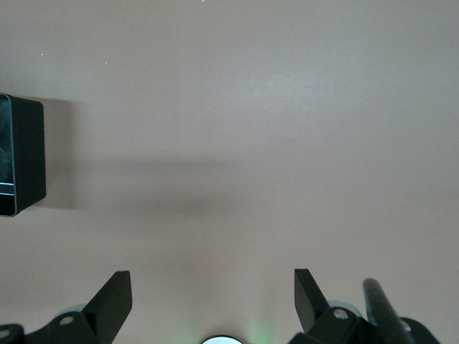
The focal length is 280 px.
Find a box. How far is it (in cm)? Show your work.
Pixel: (21, 154)
Opposite edges: (22, 98), (22, 210)
Size in pixels = 210 - 98 = 112 px
True size ~ 22.5 cm
Distance = focal length * true size / size in pixels = 280 * 22.5 / 112 = 56.2 cm
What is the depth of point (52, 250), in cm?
68.1
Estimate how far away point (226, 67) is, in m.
0.587
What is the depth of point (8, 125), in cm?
60.0
